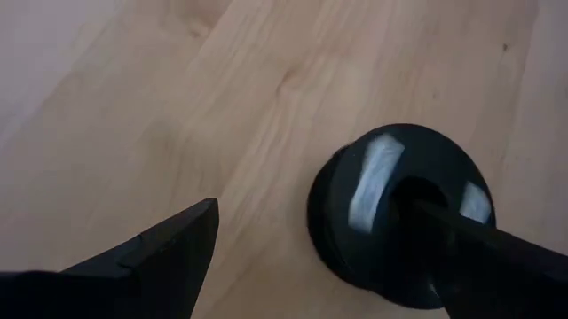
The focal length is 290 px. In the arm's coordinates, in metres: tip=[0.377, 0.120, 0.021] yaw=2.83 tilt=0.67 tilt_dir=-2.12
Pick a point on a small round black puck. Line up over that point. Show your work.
Small round black puck: at (390, 213)
Going straight down, the gripper lands at: (312, 212)
Error right in the image ≈ 0.024 m
Error up in the image ≈ -0.002 m
Image right, in the arm's axes = (cos(yaw), sin(yaw)) = (cos(2.83), sin(2.83)) = (-0.952, 0.307)
Image up, in the arm's axes = (-sin(yaw), cos(yaw)) = (-0.307, -0.952)
Move = error right × image right + error up × image up = 0.024 × (-0.952, 0.307) + (-0.002) × (-0.307, -0.952) = (-0.022, 0.009) m
Target = tip + move = (0.377, 0.120) + (-0.022, 0.009) = (0.355, 0.129) m
Distance to move = √((-0.022)² + 0.009²) = 0.024 m
Lined up before moving (within 0.02 m)? 0.024 ≥ 0.02, so no
